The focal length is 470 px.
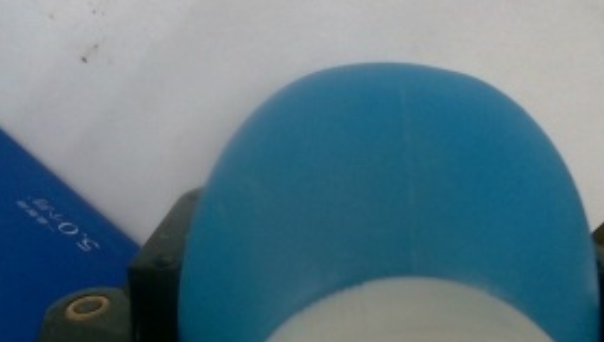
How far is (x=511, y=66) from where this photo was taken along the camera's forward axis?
211 millimetres

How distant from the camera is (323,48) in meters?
0.213

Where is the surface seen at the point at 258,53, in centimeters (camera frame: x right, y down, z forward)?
(-1.9, -5.3, 21.4)

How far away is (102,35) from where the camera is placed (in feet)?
0.703

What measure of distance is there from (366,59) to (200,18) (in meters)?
0.077

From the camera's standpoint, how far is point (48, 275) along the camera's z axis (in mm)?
170

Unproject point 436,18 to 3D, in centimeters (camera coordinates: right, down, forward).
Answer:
(5.9, -6.7, 20.9)

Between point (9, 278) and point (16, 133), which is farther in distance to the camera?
point (16, 133)

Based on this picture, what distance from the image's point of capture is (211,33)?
213mm

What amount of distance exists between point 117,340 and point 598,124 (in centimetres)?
22.2

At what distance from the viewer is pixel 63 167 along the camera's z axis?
22.5 centimetres

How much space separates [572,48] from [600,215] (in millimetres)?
80

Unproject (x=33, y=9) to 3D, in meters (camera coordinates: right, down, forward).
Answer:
(-0.120, -0.072, 0.213)

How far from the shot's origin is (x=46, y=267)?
17.2 centimetres

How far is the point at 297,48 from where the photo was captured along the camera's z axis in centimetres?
21.3

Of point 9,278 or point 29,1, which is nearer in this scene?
point 9,278

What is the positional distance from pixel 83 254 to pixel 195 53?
99 millimetres

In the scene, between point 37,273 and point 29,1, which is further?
point 29,1

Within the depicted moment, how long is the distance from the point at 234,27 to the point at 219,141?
0.052 metres

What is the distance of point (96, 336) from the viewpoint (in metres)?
0.074

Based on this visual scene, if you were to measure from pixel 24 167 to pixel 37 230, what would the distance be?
0.135ft
